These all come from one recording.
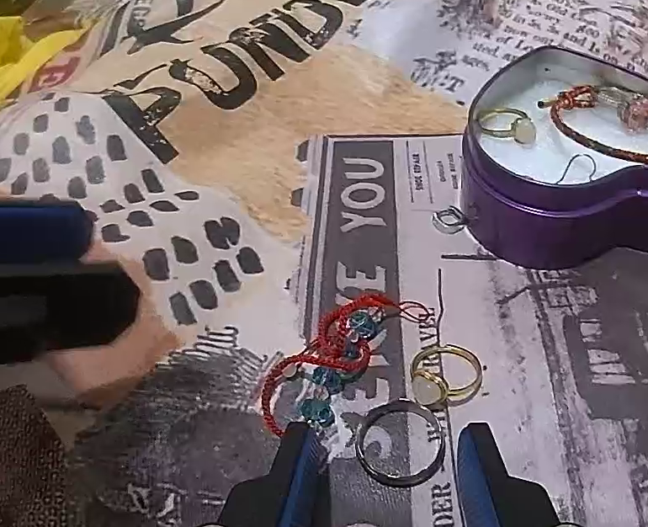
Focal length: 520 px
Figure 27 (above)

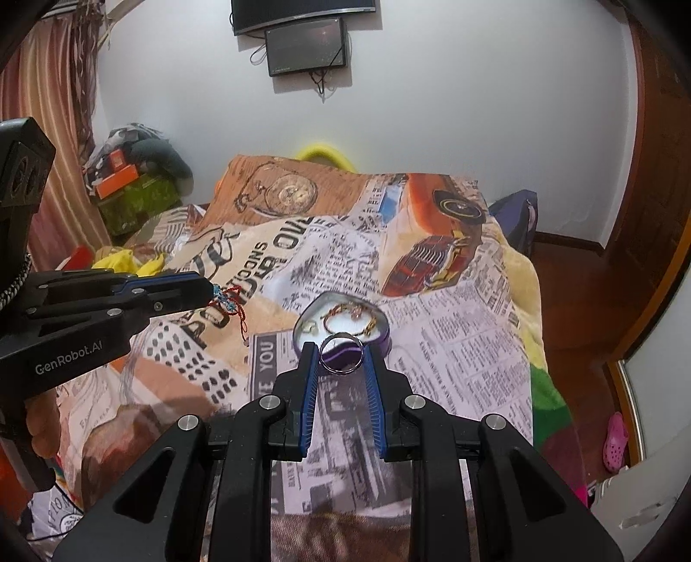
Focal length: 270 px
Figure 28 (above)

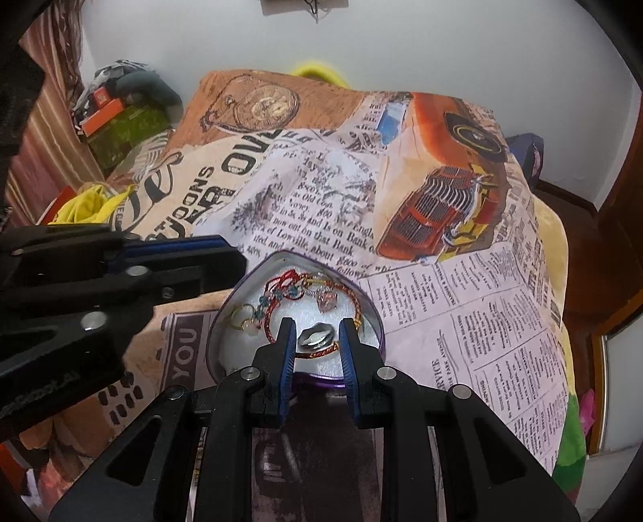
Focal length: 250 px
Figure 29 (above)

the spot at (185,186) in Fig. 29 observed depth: 25.5 centimetres.
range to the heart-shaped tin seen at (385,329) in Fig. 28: 26.3 centimetres.
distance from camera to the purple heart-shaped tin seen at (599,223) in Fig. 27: 14.4 centimetres.
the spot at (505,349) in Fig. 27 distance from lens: 13.5 centimetres.
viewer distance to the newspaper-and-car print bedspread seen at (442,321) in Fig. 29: 14.8 centimetres.
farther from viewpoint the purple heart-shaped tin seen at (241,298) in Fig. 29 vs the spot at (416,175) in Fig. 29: The spot at (416,175) in Fig. 29.
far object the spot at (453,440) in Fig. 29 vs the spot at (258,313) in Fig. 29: The spot at (258,313) in Fig. 29.
